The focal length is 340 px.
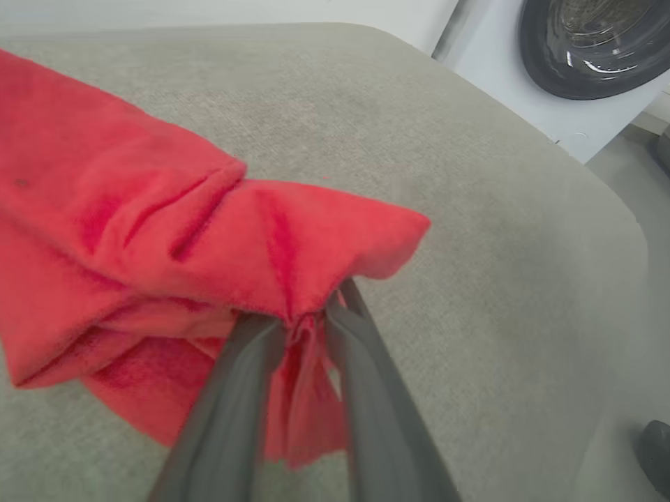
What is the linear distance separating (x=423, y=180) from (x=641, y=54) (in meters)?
1.157

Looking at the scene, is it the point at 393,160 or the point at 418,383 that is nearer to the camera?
the point at 418,383

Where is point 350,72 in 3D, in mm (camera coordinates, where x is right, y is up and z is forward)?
(15, 184, 344)

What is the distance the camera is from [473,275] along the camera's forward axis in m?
0.230

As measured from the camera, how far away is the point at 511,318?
0.224 metres

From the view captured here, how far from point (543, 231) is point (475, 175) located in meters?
0.073

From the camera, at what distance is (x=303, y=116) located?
26.4cm

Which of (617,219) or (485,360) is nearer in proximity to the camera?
(485,360)

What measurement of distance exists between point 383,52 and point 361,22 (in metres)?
0.382

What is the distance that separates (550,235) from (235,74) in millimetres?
298

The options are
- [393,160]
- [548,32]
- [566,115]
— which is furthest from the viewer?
[566,115]

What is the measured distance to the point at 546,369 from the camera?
0.214 metres

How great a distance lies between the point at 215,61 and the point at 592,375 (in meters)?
0.370

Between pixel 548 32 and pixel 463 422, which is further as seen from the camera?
pixel 548 32

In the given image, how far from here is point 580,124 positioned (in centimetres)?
123.7

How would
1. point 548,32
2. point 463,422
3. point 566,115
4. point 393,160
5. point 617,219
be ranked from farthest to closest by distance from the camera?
point 566,115
point 548,32
point 617,219
point 393,160
point 463,422

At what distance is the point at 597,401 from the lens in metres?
0.216

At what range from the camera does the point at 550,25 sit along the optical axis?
848 mm

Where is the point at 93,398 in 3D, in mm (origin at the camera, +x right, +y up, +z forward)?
(-89, -55, 121)

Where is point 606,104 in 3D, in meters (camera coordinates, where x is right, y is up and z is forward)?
(0.943, 0.510, 1.164)

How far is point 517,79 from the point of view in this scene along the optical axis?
1.056 meters

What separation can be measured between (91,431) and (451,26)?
44.17 inches

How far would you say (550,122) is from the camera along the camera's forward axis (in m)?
1.229
